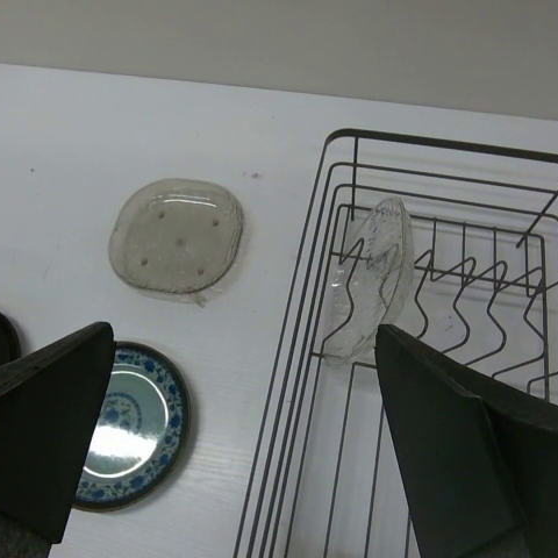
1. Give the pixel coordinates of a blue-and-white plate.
x=127, y=419
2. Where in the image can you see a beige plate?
x=178, y=235
